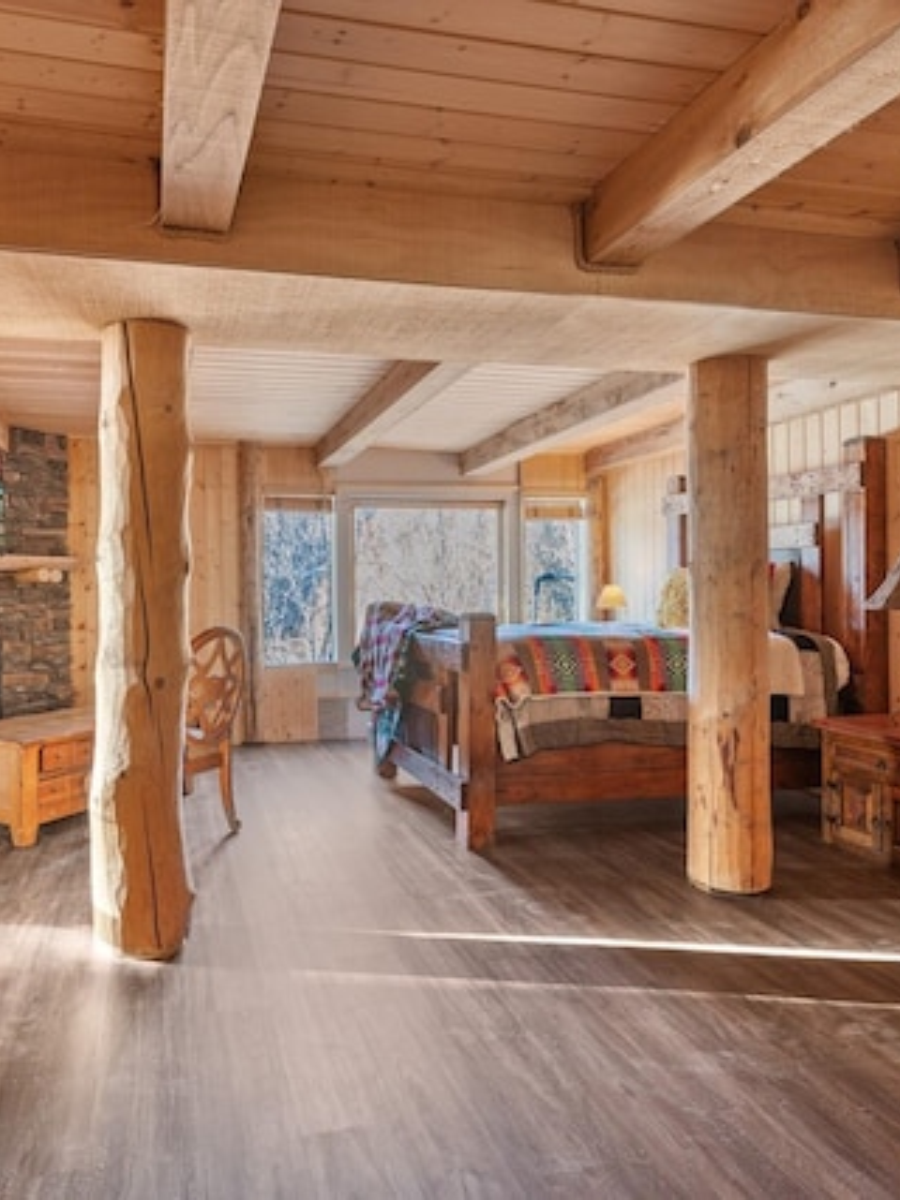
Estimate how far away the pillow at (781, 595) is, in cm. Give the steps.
Endpoints: (781, 561), (781, 627)
Actual size ≈ 39.0 cm
Size in the image = 627 − 561 = 66 px
Focal length ≈ 800 px
Distance = focal length × actual size ÷ size in the image = 800 × 39.0 ÷ 66 = 472.7 cm
